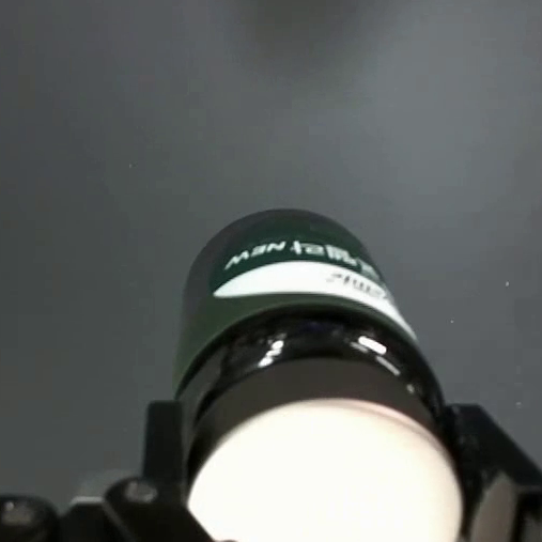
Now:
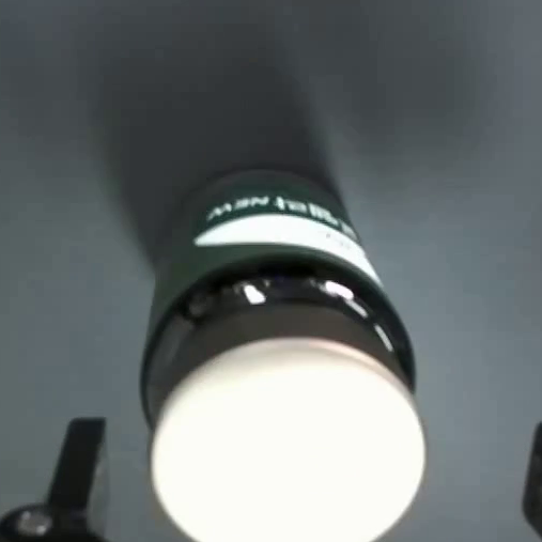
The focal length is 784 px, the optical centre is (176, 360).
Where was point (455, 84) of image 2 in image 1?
out of view
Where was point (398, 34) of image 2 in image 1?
out of view
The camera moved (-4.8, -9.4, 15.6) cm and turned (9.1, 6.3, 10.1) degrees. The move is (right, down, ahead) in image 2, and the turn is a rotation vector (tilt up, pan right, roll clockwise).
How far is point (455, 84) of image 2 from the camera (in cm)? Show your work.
Match in image 1: out of view, so can't triangulate
Estimated depth ~ 23.1 cm
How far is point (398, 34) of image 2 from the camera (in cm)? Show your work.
Match in image 1: out of view, so can't triangulate
Estimated depth ~ 22.5 cm
